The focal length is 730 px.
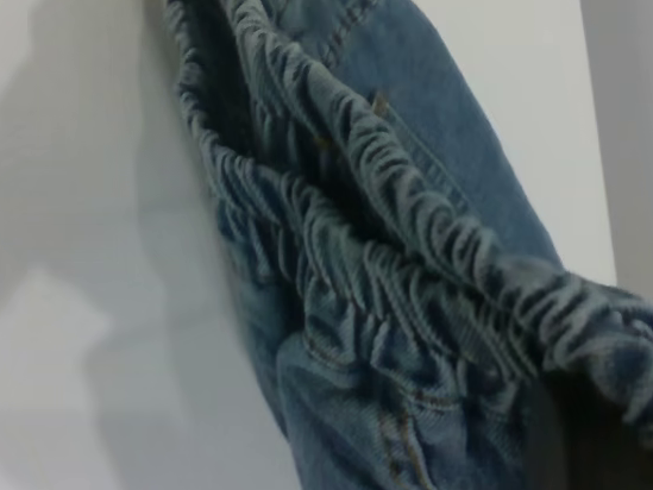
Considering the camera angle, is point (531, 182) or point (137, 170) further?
point (531, 182)

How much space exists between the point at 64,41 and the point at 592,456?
0.202 m

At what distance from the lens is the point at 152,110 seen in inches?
10.13

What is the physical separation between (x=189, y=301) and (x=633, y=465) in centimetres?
20.5

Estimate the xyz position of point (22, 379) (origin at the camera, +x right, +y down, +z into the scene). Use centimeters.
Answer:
(-9.9, 4.4, 23.9)

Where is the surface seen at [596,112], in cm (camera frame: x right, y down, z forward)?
(20.1, -9.9, 54.5)

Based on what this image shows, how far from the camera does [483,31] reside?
1.271 feet

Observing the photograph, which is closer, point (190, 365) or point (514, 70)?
point (190, 365)

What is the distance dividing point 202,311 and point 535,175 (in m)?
0.252

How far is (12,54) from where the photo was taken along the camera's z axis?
223 millimetres

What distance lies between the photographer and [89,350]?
0.254 metres

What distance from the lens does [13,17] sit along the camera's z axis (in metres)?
0.221

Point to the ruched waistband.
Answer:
(369, 247)

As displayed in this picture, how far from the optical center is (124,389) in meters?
0.265

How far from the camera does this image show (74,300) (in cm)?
24.7

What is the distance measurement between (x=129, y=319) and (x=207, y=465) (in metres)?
0.076

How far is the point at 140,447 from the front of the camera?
27.4cm
